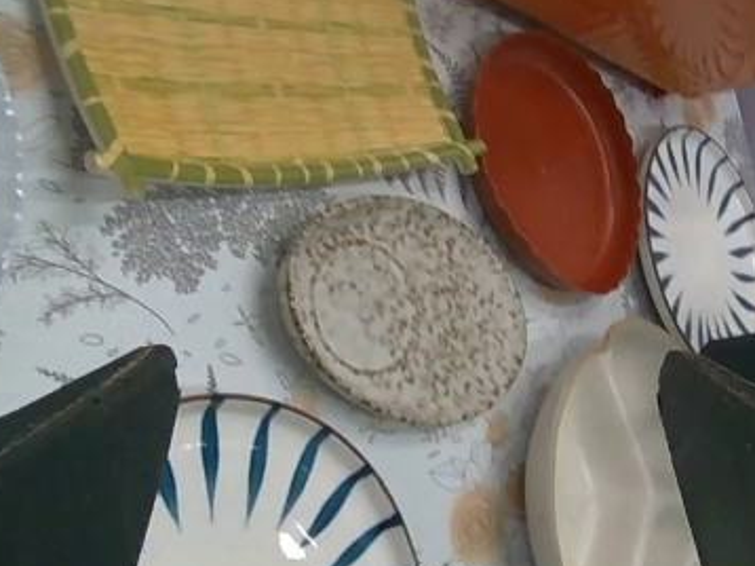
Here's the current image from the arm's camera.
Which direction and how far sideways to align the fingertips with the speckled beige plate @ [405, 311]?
left: 0.4 in
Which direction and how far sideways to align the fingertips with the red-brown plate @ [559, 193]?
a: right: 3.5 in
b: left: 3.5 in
a
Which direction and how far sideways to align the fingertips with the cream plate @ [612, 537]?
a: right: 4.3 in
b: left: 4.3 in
a
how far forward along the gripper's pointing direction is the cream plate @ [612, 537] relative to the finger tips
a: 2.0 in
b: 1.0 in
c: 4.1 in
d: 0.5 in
c
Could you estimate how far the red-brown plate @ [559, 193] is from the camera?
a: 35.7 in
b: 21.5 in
b
